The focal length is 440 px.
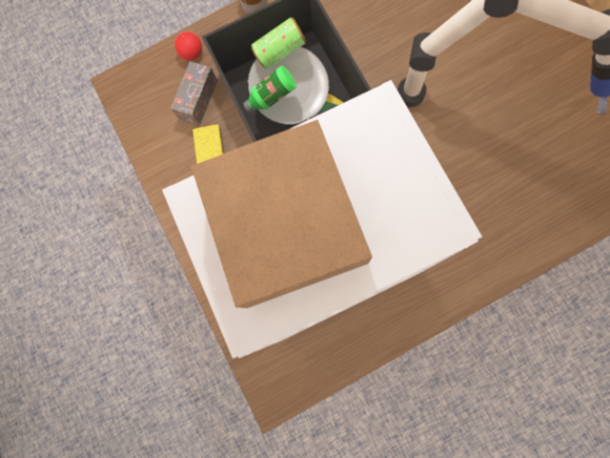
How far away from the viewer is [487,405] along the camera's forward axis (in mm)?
1573

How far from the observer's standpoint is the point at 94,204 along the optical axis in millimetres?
1843

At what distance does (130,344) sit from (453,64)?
1.513m

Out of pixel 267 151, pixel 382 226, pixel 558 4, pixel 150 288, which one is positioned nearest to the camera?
pixel 267 151

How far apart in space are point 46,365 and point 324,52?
157.5 cm

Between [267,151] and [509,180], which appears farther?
[509,180]

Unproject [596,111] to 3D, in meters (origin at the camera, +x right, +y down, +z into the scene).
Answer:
(0.760, -0.307, 1.138)

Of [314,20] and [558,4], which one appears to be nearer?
[558,4]

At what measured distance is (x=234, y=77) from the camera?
1.234 m

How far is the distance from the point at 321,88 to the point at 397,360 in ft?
3.386

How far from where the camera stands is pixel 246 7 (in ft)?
4.098

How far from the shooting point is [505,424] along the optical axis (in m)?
1.557

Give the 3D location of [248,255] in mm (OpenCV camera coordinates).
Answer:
(-75, 35, 576)

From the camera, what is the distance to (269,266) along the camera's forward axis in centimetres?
57.1

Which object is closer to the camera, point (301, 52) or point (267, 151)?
point (267, 151)

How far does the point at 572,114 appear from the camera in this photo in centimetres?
114.1

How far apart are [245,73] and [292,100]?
0.195 meters

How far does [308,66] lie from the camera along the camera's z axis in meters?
1.140

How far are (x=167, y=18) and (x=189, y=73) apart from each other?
1038mm

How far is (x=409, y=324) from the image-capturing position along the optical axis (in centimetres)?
106.8

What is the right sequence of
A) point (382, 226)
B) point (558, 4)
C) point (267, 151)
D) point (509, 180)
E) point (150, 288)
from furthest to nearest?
point (150, 288) → point (509, 180) → point (558, 4) → point (382, 226) → point (267, 151)

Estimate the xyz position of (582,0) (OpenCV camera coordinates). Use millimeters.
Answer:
(766, -630, 1203)

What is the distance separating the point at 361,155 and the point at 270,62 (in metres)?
0.529
